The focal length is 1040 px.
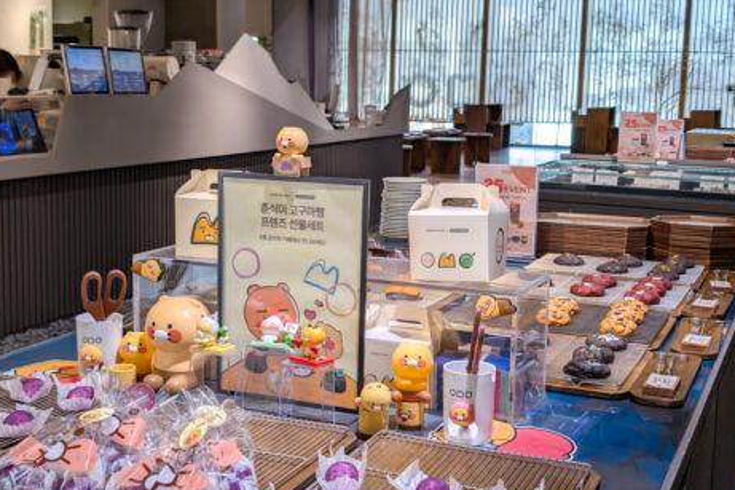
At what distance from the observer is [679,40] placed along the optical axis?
699 inches

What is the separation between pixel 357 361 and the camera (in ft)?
7.42

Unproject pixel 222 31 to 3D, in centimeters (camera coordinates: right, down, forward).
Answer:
(-159, -234, 1125)

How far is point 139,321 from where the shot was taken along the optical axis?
8.37 ft

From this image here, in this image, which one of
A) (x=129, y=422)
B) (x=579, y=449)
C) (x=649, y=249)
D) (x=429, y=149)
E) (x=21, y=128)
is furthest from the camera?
(x=429, y=149)

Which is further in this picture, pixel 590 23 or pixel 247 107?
pixel 590 23

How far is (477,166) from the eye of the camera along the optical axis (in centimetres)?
383

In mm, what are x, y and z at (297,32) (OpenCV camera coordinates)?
(-695, -2093, 10205)

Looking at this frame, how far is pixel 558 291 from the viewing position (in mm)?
3643

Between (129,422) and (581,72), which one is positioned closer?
(129,422)

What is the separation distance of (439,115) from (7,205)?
1464cm

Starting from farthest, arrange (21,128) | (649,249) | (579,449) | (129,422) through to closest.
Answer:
1. (21,128)
2. (649,249)
3. (579,449)
4. (129,422)

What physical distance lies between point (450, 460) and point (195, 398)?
505 mm

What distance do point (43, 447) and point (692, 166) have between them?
7.02 m

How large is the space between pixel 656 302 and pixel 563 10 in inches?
617

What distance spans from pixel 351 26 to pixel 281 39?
732mm

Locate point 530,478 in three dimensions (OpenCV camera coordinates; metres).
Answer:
(0.29, 0.41, 1.87)

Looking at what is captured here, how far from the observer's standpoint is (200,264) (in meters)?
2.47

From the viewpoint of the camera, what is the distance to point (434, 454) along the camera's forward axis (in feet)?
6.44

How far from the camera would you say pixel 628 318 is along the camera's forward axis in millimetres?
3199

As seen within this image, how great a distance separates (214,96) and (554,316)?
15.4ft

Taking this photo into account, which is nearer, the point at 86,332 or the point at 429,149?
the point at 86,332

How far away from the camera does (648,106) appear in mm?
17983
